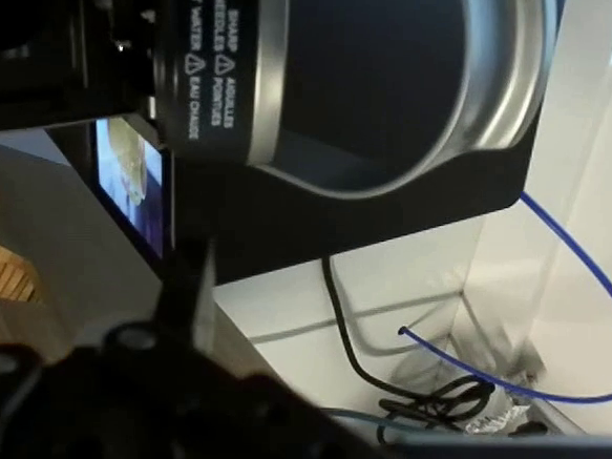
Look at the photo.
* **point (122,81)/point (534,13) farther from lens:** point (122,81)
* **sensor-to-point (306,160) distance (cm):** 31
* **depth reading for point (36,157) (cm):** 64
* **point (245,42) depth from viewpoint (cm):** 23
